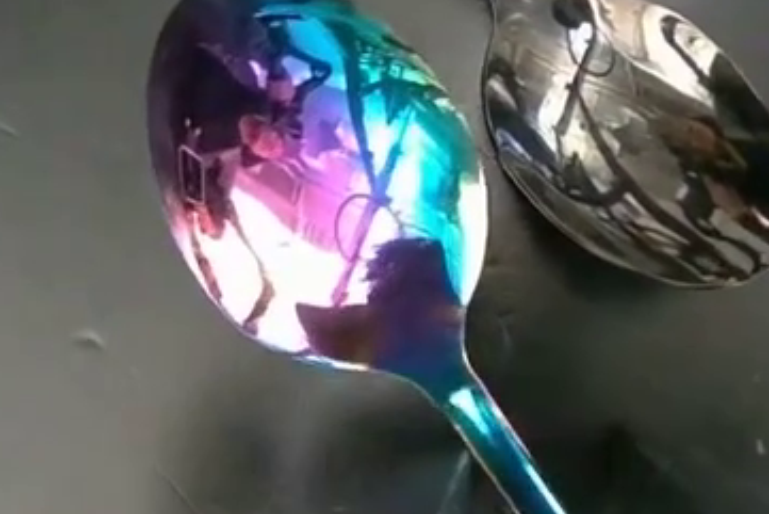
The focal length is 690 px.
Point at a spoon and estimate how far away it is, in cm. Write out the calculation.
Position in the image: (631, 124)
Endpoints: (585, 246), (664, 10)
Size in pixels = √((664 − 585)² + (246 − 10)²) = 249 px
Actual size ≈ 3.3 cm
Depth = focal length × actual size ÷ size in pixels = 690 × 3.3 ÷ 249 = 9.1 cm
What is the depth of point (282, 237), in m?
0.07
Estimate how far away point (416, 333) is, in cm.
7.8
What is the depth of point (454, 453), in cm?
9.3
